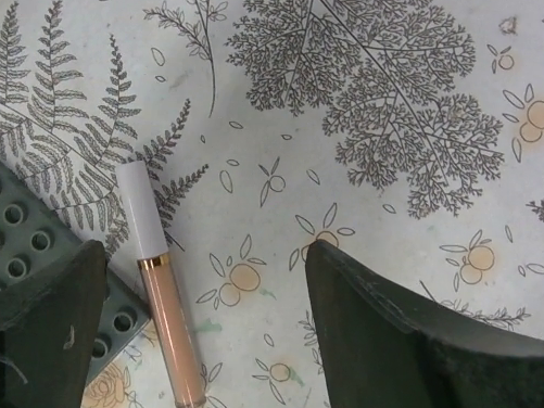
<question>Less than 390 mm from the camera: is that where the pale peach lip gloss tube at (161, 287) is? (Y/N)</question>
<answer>Y</answer>
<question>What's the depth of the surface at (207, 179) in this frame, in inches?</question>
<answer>It's about 7.7 in away.</answer>
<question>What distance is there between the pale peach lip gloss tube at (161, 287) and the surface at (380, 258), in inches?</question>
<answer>Best guess: 3.5 in.</answer>
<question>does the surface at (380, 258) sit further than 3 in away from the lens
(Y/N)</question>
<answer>Y</answer>
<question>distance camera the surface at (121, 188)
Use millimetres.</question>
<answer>Approximately 187 mm.</answer>
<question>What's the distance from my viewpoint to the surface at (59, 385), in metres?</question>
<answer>0.100 m from the camera.</answer>
